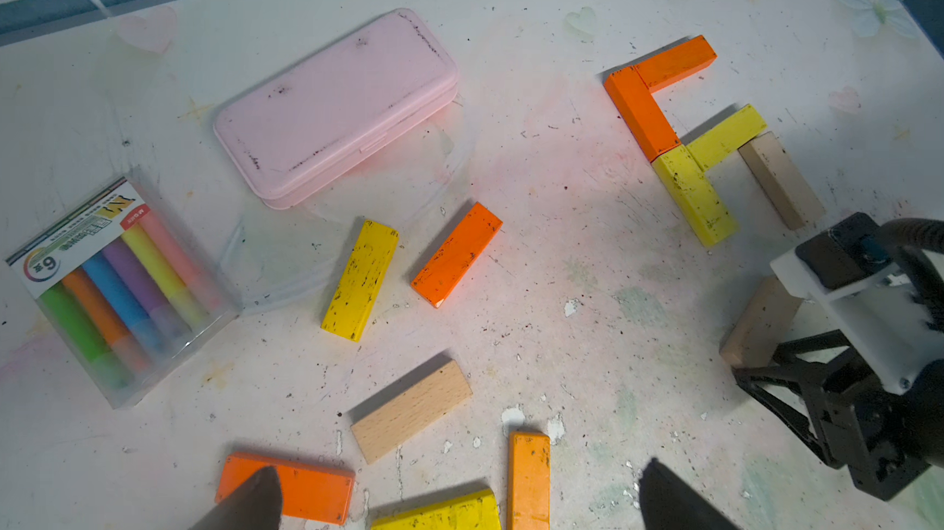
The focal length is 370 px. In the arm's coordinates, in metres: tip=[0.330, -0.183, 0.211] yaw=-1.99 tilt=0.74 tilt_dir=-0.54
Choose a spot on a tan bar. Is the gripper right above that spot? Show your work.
Tan bar: pixel (780, 180)
Where the gripper would land: (433, 405)
Error right in the image ~ 0.321 m
Error up in the image ~ 0.186 m
Image right, in the arm's axes = (cos(yaw), sin(yaw)) = (cos(-1.99), sin(-1.99)) = (-0.407, -0.913)
Image up, in the arm's axes = (-sin(yaw), cos(yaw)) = (0.913, -0.407)
Move = error right * image right + error up * image up = 0.321 * (-0.407, -0.913) + 0.186 * (0.913, -0.407) = (0.039, -0.369) m
Target = tip + move = (0.330, -0.183) + (0.039, -0.369) = (0.369, -0.552) m
Length of the move = sqrt(0.039**2 + (-0.369)**2) = 0.371 m
Lined up (within 0.02 m)? 0.371 >= 0.02, so no
